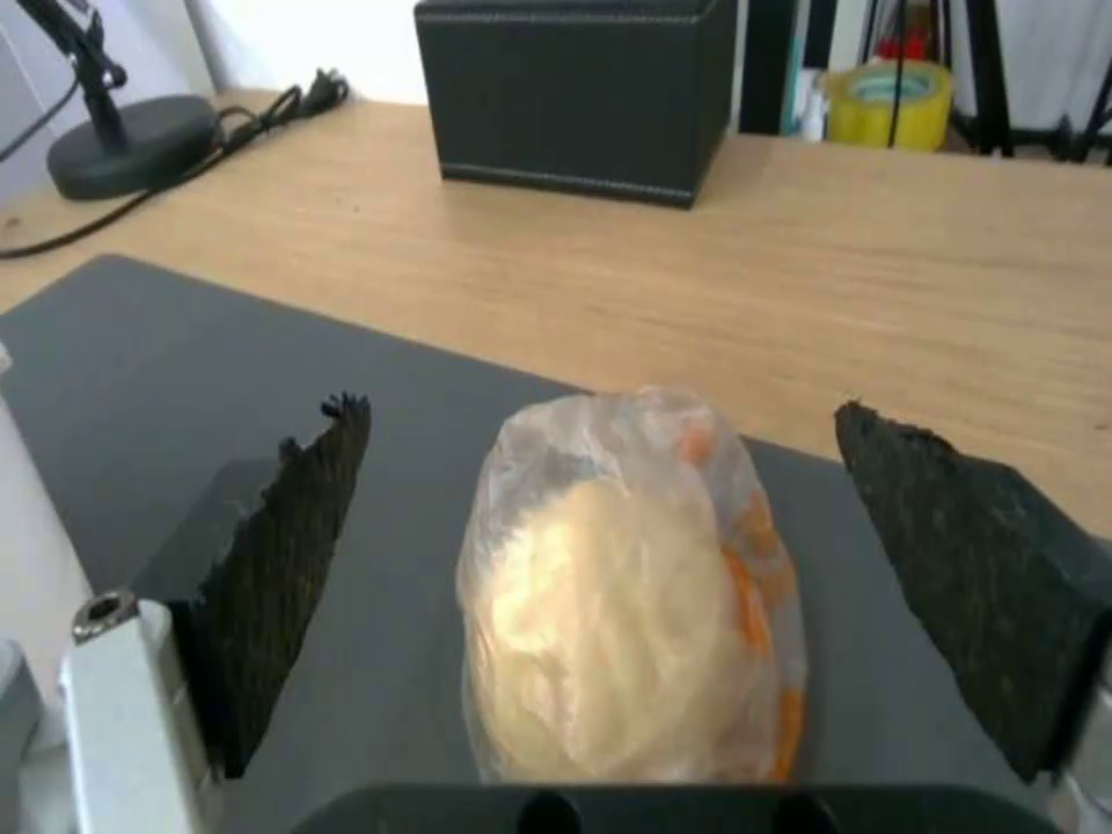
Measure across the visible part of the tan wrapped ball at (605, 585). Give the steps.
Actual size: about 10.2 cm
Edge pixels: (456, 585), (797, 585)
Apparent size = 797 - 456 = 341 px
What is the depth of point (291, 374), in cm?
30.7
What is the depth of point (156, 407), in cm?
30.2
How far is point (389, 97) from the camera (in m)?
0.604
